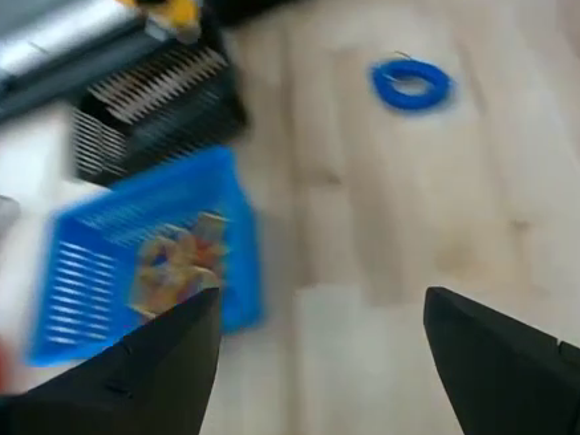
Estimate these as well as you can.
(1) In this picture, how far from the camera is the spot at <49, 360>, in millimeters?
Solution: 254 millimeters
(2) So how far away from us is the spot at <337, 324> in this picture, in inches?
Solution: 10.0 inches
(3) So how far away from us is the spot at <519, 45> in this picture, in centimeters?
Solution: 29.1 centimeters
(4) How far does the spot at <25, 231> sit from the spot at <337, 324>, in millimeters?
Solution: 334 millimeters
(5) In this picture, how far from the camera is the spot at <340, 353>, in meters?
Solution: 0.246 meters
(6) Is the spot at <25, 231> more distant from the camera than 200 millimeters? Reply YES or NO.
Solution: YES
